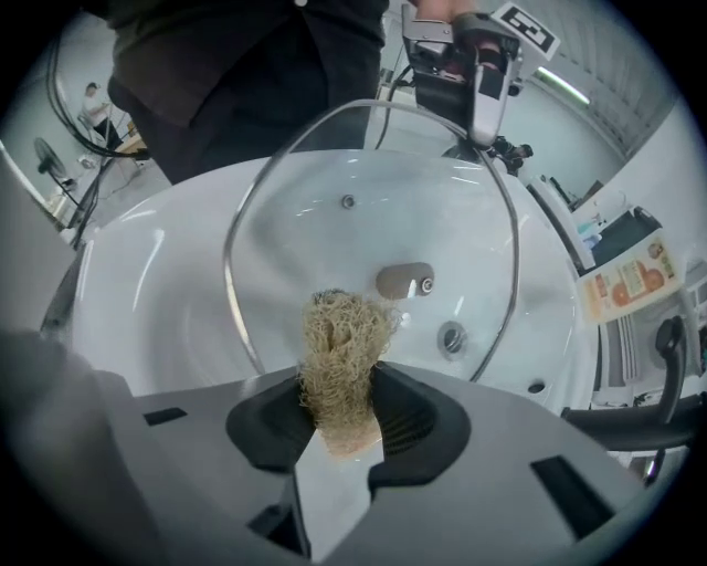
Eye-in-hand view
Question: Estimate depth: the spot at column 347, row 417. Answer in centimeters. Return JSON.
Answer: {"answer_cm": 8.4}

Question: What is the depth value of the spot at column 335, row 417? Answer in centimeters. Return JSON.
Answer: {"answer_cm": 8.2}

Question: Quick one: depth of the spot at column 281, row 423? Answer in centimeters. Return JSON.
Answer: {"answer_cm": 5.9}

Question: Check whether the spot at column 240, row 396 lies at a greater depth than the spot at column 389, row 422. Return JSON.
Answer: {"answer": false}

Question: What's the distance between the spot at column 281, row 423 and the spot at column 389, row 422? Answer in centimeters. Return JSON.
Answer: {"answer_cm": 5.9}

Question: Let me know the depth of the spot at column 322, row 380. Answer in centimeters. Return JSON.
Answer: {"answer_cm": 8.0}

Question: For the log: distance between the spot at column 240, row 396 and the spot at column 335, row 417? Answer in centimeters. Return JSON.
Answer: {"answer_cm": 5.6}

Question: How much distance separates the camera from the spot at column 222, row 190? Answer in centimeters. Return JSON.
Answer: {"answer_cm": 9.8}

